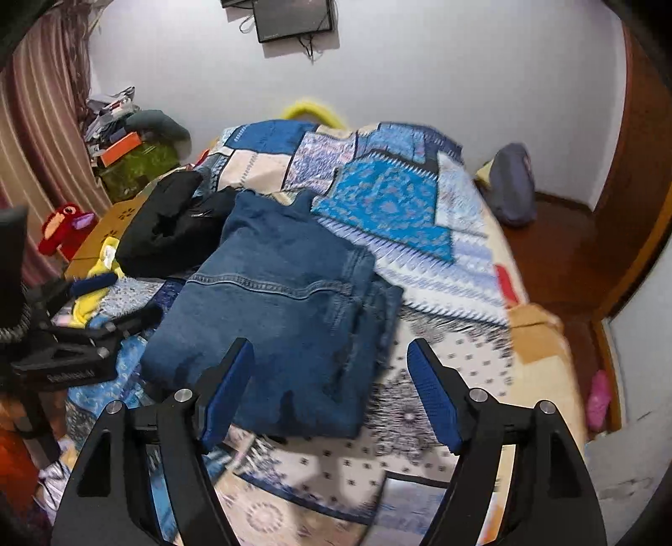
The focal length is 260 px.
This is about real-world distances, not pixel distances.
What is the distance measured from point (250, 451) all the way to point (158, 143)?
6.127 ft

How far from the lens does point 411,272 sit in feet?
1.191

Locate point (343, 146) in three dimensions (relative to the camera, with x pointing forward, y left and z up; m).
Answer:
(0.622, -0.041, 0.348)

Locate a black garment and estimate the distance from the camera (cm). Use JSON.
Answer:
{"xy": [167, 227], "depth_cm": 42.1}

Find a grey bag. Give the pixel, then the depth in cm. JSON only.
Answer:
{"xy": [512, 189], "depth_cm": 105.2}

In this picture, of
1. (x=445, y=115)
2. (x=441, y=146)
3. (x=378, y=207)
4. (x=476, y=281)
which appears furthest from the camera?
(x=445, y=115)

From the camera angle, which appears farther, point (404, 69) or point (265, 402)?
point (404, 69)

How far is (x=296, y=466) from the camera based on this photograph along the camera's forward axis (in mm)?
181

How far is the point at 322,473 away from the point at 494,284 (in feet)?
1.165

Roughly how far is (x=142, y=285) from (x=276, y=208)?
15.39 inches

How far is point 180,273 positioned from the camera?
474 millimetres

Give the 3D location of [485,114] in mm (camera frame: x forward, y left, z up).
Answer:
(1024, -871, 904)

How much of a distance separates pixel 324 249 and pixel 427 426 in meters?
0.215

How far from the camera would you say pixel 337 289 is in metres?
0.246

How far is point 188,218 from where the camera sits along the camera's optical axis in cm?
40.7

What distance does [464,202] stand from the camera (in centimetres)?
49.5

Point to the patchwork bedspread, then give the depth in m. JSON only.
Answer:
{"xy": [403, 202], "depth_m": 0.500}

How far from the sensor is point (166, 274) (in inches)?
18.49

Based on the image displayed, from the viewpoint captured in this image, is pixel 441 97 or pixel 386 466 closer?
pixel 386 466

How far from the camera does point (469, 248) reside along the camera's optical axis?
421 mm

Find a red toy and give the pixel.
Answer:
[62,227]
